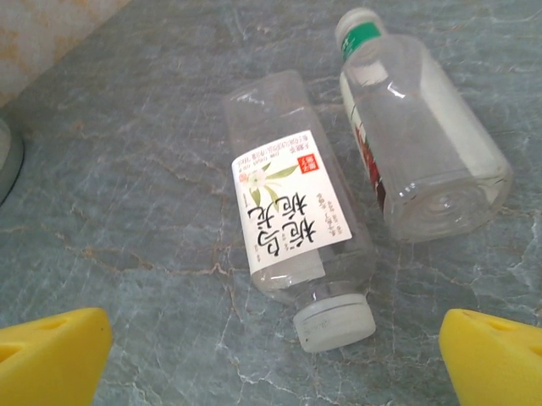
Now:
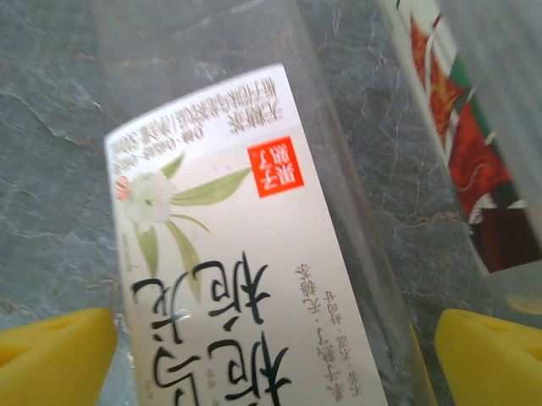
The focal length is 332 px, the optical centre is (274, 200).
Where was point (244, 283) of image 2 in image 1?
[296, 202]
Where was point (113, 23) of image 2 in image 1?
[214, 123]
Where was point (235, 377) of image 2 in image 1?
[293, 234]
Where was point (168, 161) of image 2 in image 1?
[264, 165]
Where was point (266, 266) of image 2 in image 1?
[305, 195]
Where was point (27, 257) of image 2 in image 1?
[161, 239]
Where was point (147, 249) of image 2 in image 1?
[255, 197]
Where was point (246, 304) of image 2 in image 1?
[298, 209]
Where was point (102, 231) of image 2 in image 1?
[207, 223]
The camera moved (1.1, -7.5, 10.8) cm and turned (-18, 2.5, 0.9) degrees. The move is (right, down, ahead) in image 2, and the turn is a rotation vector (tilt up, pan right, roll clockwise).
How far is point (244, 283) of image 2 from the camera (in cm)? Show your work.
In image 1: (296, 202)
Lens distortion: small
With the camera's turn undone = (296, 202) rotated by (18, -2.5, -0.9) degrees = (281, 94)
Shift in y = 94 - 283 = -189 px
Pixels from centre = 94 - 200 = -106 px
Depth = (focal length * move down - pixels from centre * move ahead) / shift = (332 * (-7.5) - (-106) * 10.8) / (-189) = (-2490 - (-1144.8)) / (-189) = -1345.2 / (-189) = 7.1 cm
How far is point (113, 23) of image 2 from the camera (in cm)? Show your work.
In image 1: (214, 123)
Lens distortion: small
With the camera's turn undone = (214, 123) rotated by (18, -2.5, -0.9) degrees = (187, 0)
Shift in x = 187 - 113 = 74 px
Pixels from centre = 187 - 274 = -87 px
Depth = (focal length * move right - pixels from centre * move ahead) / shift = (332 * 1.1 - (-87) * 10.8) / 74 = (365.2 - (-939.6)) / 74 = 1304.8 / 74 = 17.6 cm
